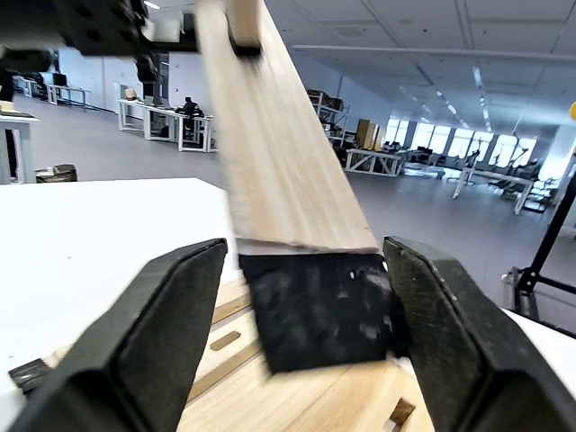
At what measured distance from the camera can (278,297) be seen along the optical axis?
3.58 inches

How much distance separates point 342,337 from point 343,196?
2.47 inches

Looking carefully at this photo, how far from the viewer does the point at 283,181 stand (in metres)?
0.120

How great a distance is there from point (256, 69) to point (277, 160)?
0.190 ft

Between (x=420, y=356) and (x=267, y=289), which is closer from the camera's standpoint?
(x=420, y=356)

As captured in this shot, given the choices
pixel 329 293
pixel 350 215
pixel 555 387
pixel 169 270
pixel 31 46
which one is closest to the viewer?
pixel 555 387

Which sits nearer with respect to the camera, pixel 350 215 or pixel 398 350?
pixel 398 350

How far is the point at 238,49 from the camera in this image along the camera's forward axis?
0.149m

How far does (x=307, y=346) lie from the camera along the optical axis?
0.082 metres

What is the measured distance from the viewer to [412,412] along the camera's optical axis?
0.218 metres

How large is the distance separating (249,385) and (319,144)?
7.32 inches

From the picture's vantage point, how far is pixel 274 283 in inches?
3.70

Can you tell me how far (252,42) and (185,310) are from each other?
145 millimetres

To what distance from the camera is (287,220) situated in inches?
4.36

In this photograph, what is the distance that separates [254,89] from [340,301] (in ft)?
0.369

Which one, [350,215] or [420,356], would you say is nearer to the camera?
[420,356]

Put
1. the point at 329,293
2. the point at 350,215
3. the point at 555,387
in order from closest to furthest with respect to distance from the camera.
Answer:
1. the point at 555,387
2. the point at 329,293
3. the point at 350,215

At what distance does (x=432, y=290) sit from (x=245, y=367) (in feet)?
0.666

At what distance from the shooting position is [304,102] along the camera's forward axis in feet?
0.474

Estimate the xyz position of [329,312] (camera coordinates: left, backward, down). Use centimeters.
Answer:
(-1.1, -8.8, 2.7)

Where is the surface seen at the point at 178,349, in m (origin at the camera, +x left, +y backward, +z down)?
(0.030, -0.069, 0.030)

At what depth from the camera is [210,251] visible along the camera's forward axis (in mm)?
88

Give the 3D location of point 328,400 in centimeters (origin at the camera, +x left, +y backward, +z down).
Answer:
(-2.4, -20.7, 13.0)
